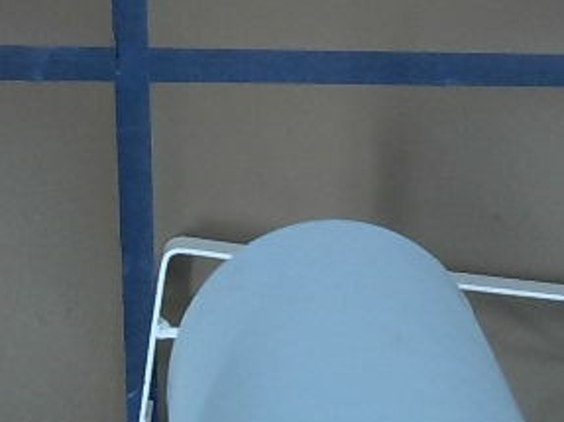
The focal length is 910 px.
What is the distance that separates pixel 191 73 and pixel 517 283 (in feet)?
0.398

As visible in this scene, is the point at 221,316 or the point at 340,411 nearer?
the point at 340,411

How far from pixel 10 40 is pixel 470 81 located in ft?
0.445

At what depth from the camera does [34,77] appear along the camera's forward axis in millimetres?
268

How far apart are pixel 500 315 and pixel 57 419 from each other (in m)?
0.145

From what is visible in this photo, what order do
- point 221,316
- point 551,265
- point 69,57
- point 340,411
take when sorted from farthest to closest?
point 551,265
point 69,57
point 221,316
point 340,411

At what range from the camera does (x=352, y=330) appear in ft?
0.485

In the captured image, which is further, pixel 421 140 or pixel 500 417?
pixel 421 140

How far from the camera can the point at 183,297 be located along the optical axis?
28.4 cm

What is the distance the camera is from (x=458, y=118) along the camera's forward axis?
0.916 feet

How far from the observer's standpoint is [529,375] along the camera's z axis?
0.981ft

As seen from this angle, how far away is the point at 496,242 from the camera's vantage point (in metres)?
0.288

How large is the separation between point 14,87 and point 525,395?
18.9 centimetres

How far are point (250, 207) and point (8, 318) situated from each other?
0.082m

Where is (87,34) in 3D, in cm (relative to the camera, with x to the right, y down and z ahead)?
(-5.6, -5.1, 26.7)

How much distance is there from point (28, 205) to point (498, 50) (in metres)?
0.149

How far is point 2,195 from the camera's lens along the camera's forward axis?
275mm

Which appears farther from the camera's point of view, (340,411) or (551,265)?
(551,265)

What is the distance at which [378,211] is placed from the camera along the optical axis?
0.283 m

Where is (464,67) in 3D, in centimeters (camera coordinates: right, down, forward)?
(5.5, -4.3, 27.6)

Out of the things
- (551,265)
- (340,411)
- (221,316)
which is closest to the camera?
(340,411)

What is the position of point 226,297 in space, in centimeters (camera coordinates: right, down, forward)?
(-1.0, 1.6, 17.2)

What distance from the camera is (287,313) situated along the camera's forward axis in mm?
157
